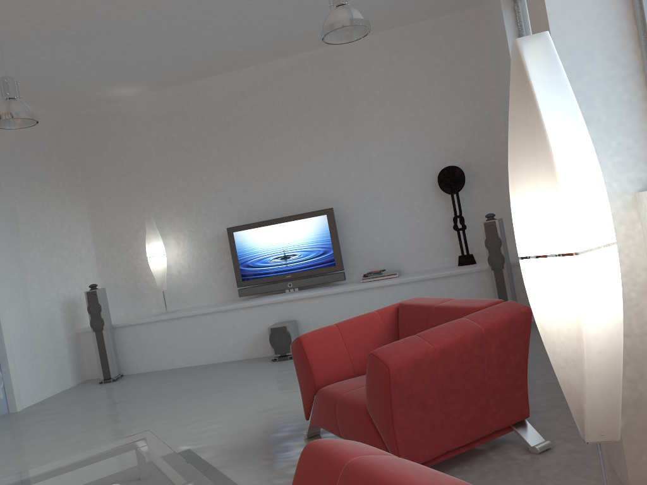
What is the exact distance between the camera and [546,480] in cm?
250

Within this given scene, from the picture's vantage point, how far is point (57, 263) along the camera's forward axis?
272 inches

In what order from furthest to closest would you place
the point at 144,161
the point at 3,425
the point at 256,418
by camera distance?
the point at 144,161 → the point at 3,425 → the point at 256,418

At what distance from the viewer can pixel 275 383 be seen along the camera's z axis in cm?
516

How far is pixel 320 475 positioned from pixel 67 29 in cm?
498

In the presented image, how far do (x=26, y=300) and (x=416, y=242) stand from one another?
14.8 feet

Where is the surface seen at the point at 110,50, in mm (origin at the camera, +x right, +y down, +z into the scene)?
(-2173, -1954, 5710)

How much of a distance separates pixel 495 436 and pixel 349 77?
16.1 feet

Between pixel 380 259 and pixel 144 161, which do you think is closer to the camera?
pixel 380 259

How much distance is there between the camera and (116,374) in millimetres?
6709

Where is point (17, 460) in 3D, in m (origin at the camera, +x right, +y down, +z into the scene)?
(-2.30, 1.64, 4.21)

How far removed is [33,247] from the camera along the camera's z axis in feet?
21.6

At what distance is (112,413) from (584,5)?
4861mm

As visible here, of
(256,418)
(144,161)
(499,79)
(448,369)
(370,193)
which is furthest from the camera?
(144,161)

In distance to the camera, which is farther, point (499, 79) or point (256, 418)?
point (499, 79)

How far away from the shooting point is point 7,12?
14.9ft

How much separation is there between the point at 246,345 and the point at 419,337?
4.15 meters

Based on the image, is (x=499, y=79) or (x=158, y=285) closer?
(x=499, y=79)

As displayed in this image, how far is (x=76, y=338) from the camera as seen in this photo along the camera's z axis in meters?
7.01

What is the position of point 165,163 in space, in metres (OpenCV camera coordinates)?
(-2.06, -1.03, 7.33)

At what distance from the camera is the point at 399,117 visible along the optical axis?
260 inches

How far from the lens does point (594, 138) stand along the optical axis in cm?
219

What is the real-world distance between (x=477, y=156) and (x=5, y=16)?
482 centimetres
